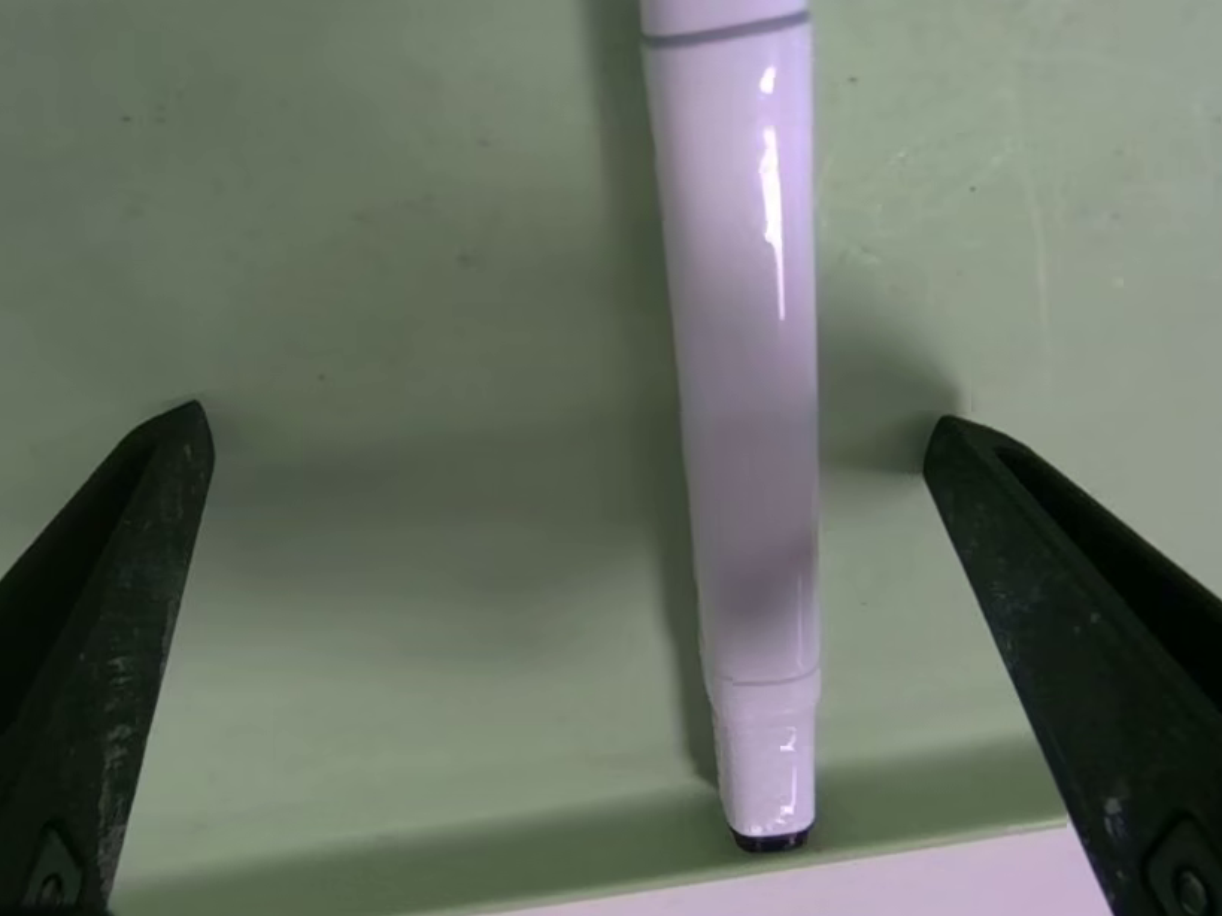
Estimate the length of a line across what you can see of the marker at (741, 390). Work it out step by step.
Real size ≈ 1.5 cm
Edges: (679, 394), (816, 386)
Size in the image = √((816 − 679)² + (394 − 386)²) = 137 px
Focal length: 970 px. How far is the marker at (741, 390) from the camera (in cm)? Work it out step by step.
Depth = focal length × real size / size in the image = 970 × 1.5 / 137 = 10.6 cm
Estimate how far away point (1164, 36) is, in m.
0.102
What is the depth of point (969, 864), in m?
0.167
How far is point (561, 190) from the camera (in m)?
0.111
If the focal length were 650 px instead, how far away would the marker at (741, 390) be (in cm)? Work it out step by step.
Depth = focal length × real size / size in the image = 650 × 1.5 / 137 = 7.1 cm
